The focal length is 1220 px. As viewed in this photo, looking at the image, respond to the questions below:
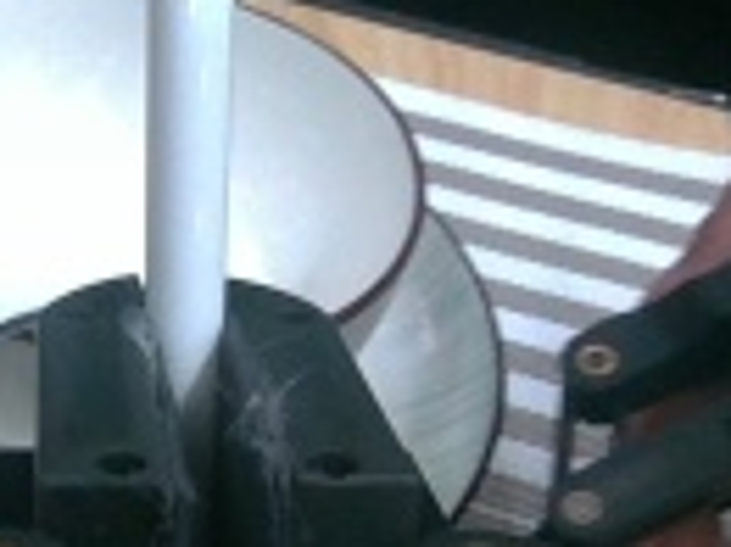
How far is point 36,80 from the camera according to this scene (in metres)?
0.266

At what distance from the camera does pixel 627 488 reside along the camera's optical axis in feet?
0.610

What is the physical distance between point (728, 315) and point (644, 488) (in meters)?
0.028

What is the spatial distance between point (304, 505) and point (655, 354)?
0.125 m

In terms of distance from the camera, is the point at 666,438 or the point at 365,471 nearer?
the point at 365,471

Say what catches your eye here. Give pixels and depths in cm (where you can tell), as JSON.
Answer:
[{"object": "white bowl", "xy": [125, 142]}, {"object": "long white stick", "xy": [192, 13], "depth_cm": 8.9}]

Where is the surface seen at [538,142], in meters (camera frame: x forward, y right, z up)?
(0.398, 0.050, 0.040)

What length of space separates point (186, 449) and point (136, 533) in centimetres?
2.0

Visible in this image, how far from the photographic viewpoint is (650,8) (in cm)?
141.6

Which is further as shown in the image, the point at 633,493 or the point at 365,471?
the point at 633,493

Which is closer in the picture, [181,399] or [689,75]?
[181,399]

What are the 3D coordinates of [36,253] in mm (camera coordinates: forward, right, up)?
(265, -73, 5)

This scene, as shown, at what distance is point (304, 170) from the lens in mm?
270

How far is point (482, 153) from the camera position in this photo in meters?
0.386

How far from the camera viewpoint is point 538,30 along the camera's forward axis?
1441 mm

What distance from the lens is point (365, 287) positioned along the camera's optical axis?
0.778 feet

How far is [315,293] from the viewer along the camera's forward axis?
26.2 centimetres

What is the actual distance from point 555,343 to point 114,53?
137 millimetres
